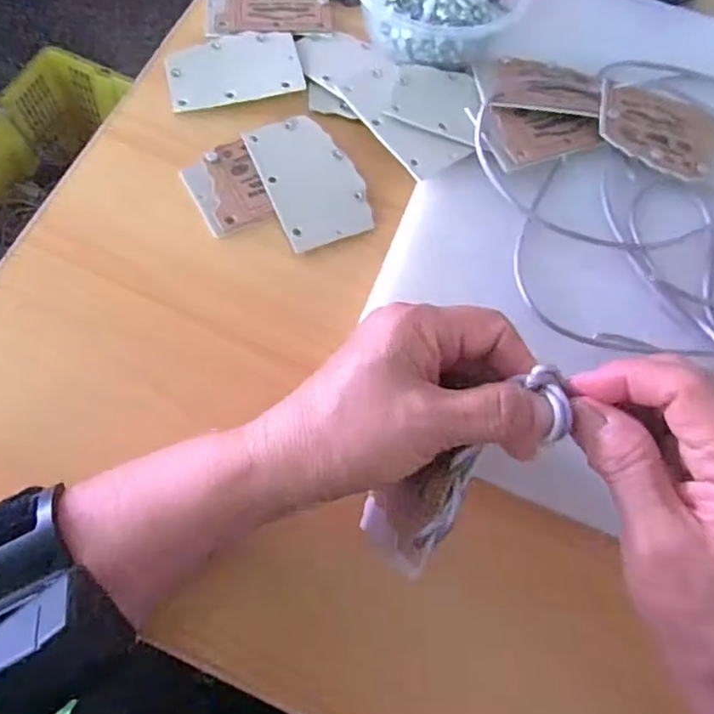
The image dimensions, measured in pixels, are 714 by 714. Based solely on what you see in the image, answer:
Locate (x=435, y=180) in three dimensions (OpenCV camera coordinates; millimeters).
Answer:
(46, -105, 358)

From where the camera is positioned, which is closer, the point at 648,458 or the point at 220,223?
the point at 648,458

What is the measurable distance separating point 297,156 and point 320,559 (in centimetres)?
22.7

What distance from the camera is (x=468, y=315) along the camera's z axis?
0.25 m

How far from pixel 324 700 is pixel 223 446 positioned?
144 millimetres

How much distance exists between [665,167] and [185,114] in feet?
0.96

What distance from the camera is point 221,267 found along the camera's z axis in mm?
340

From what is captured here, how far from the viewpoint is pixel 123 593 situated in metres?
0.23

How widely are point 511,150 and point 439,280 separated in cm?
9.8

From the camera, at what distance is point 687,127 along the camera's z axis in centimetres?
38.2

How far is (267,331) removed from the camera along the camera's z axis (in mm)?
330

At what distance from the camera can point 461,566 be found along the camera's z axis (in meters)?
0.32

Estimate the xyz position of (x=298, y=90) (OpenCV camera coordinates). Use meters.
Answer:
(-0.038, -0.171, 0.378)

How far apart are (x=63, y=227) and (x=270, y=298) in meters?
0.12

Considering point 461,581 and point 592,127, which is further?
point 592,127

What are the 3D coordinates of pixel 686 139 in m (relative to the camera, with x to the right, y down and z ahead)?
(0.201, -0.134, 0.381)

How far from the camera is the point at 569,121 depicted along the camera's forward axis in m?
0.38

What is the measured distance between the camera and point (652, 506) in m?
0.23

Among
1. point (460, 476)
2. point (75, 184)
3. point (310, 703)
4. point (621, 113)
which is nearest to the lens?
point (460, 476)

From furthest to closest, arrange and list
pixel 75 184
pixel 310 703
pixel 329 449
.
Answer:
pixel 75 184, pixel 310 703, pixel 329 449

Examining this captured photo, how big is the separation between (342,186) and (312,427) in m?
0.18

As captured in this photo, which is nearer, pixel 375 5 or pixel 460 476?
pixel 460 476

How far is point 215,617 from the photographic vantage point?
29.5 cm
